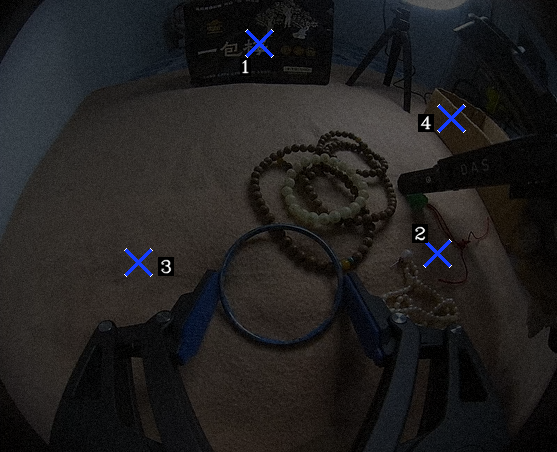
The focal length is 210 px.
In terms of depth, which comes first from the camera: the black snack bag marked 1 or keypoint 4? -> Keypoint 4
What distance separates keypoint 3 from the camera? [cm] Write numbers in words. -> Twelve centimetres
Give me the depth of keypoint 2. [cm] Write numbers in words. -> Thirteen centimetres
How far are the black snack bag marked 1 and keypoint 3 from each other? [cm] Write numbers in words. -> Thirty-four centimetres
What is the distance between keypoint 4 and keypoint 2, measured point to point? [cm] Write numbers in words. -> Twenty-one centimetres
